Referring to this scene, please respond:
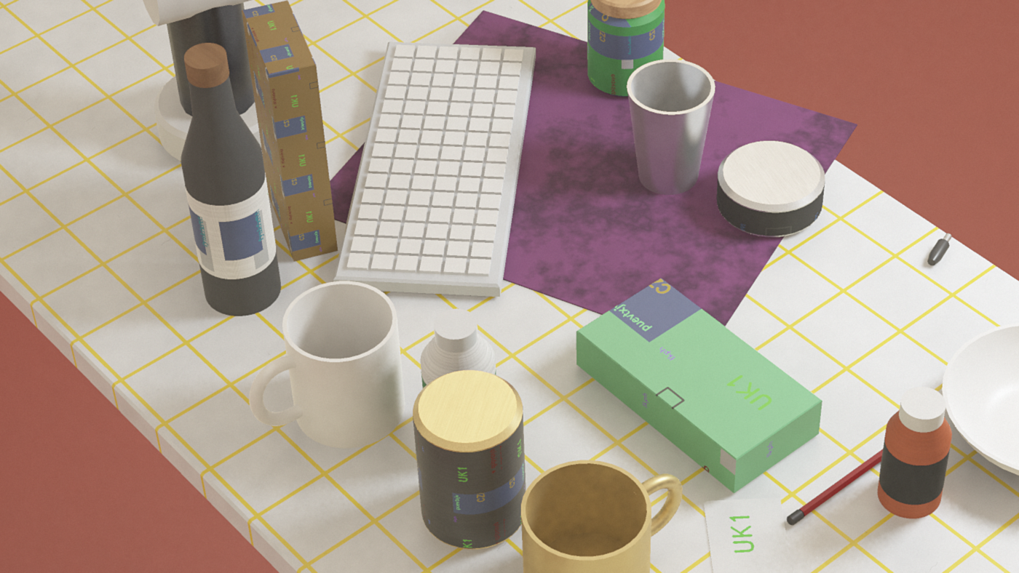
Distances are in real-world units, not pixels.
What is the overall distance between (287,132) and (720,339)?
1.176ft

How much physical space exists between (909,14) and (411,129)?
1.73 meters

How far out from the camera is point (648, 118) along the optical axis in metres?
1.68

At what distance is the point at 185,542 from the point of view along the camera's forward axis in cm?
262.6

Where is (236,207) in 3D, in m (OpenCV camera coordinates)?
(-0.201, -0.058, 1.583)

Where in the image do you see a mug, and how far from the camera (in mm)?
[341, 386], 1512 mm

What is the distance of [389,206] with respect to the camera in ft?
5.63

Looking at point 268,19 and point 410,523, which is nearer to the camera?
point 410,523

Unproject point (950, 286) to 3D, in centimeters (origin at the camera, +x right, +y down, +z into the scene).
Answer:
(34.2, 0.0, 165.9)

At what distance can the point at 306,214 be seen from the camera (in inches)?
65.80

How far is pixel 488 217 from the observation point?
67.14 inches

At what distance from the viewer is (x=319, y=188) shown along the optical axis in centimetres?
165.8

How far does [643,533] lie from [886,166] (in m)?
1.79

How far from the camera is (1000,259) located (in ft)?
9.65

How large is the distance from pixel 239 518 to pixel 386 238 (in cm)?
27.9

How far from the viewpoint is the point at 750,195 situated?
1688mm

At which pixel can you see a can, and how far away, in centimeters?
[770,189], 169.2 centimeters

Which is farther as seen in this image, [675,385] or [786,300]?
[786,300]
